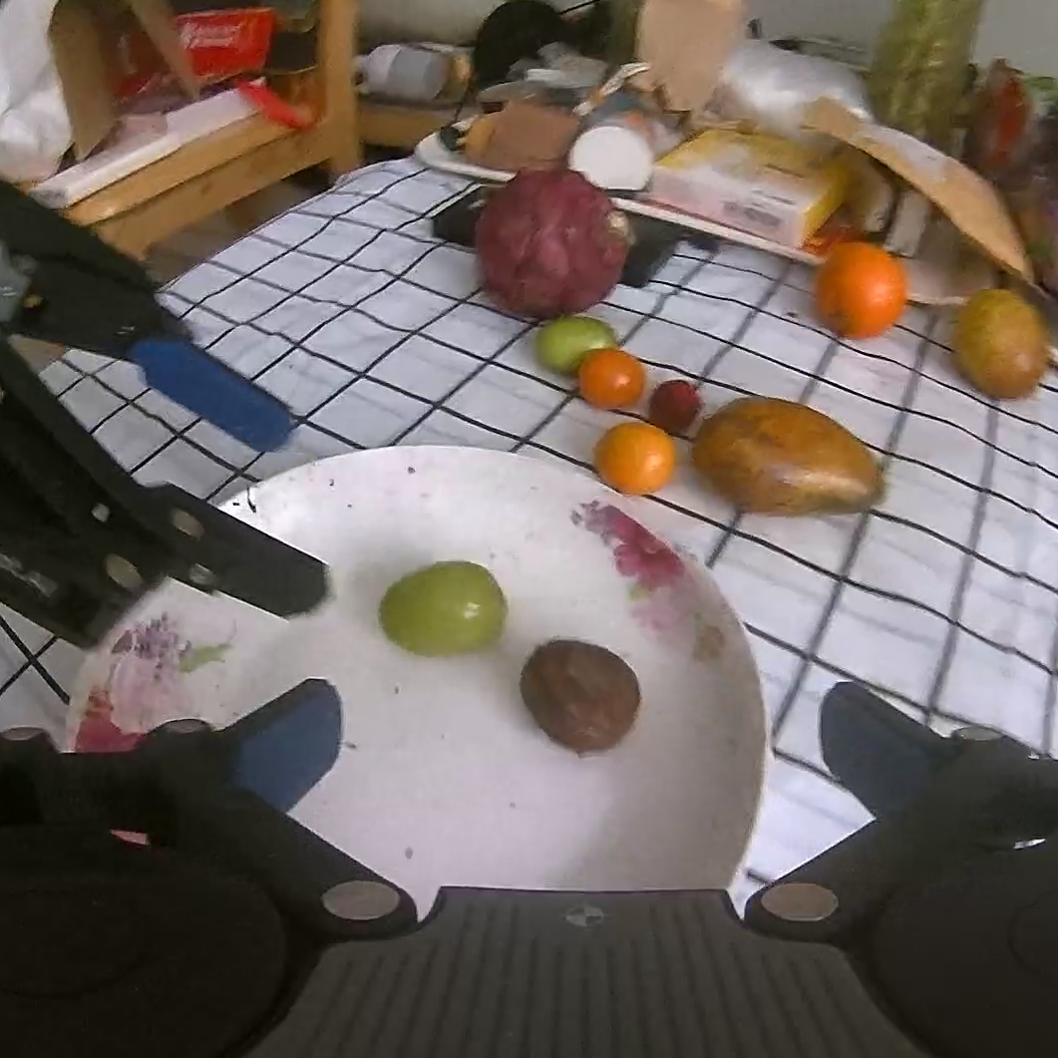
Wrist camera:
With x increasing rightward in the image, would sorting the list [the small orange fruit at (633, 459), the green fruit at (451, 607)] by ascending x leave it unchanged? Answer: no
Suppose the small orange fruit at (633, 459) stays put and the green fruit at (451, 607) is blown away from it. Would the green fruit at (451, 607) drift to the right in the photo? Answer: no
